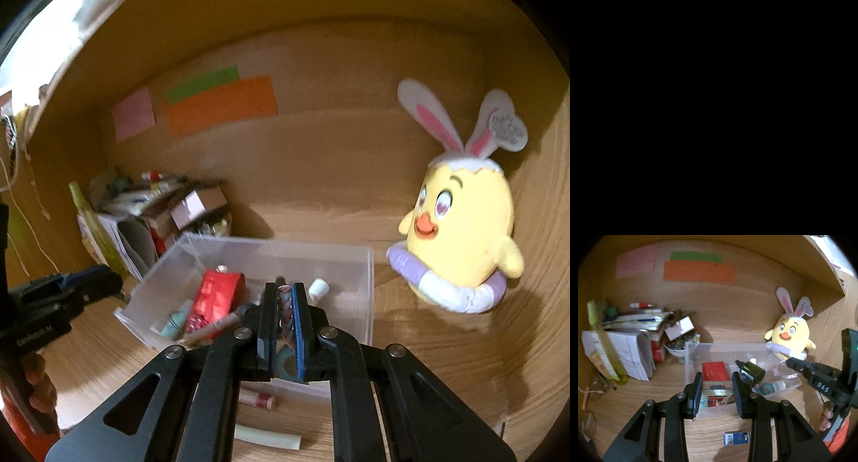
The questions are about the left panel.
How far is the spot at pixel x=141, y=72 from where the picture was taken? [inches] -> 9.9 inches
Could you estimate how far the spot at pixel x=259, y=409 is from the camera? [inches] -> 6.5 inches
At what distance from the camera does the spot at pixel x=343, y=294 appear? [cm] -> 27.1 centimeters
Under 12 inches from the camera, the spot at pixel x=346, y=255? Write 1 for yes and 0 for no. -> 1
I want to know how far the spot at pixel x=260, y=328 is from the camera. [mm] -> 82 millimeters
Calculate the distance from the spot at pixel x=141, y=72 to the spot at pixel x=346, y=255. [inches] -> 17.9 inches
